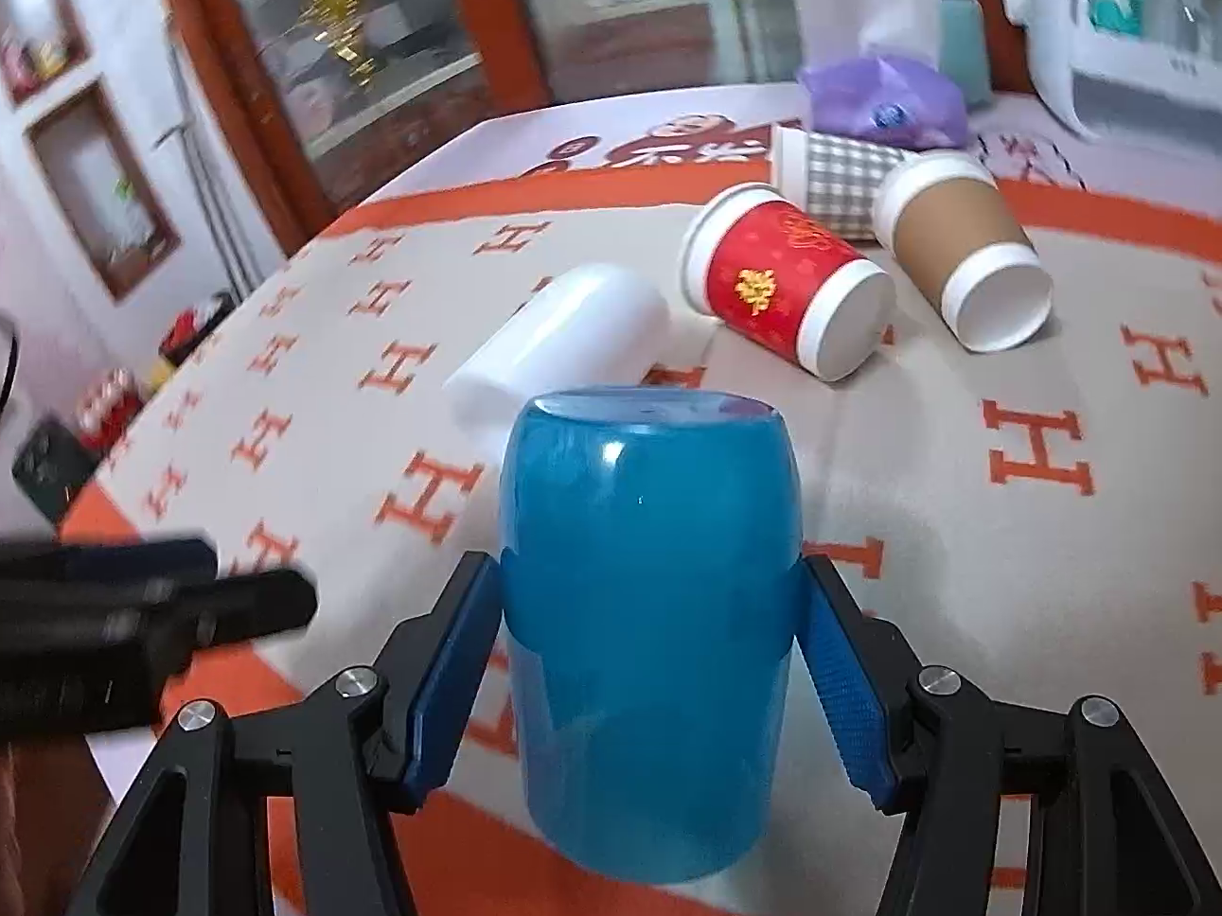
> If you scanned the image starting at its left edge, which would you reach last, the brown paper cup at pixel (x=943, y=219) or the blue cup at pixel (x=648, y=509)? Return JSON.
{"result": "the brown paper cup"}
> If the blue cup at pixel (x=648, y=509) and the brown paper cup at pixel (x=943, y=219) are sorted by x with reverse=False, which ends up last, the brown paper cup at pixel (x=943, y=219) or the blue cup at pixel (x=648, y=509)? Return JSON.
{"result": "the brown paper cup"}
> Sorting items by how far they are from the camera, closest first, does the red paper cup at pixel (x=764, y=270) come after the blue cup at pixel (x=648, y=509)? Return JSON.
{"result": "yes"}
